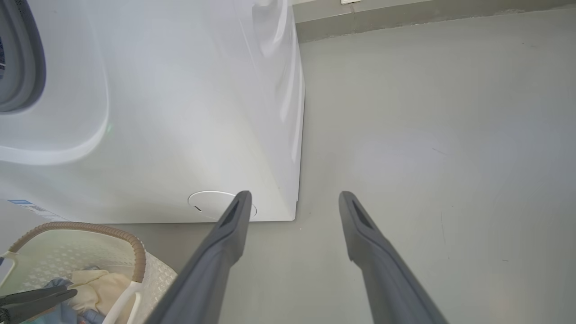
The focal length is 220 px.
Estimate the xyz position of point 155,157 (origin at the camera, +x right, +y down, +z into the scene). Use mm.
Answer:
(-154, -6, 246)

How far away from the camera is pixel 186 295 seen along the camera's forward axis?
0.06 m

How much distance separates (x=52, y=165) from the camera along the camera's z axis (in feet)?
0.90

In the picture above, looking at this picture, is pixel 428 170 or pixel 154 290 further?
pixel 428 170

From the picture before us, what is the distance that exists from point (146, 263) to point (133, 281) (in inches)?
1.01

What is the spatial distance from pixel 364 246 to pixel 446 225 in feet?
1.13

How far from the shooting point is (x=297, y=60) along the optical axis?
501 mm

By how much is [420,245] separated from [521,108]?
402mm

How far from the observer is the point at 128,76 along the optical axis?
0.17 metres

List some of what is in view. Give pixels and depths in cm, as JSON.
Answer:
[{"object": "white washing machine", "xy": [179, 112], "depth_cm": 19.3}, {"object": "round cap", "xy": [209, 204], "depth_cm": 32.9}, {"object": "dark skirting", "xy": [405, 20], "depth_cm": 73.0}]

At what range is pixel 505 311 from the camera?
0.25 meters

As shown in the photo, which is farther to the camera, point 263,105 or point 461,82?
point 461,82

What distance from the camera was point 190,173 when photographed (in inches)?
10.53

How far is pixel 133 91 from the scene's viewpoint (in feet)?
0.58

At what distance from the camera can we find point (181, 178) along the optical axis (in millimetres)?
277

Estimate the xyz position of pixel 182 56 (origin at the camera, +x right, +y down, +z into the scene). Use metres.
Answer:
(-0.076, -0.076, 0.152)

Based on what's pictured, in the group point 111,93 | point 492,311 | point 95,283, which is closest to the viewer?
point 111,93

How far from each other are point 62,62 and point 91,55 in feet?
0.14
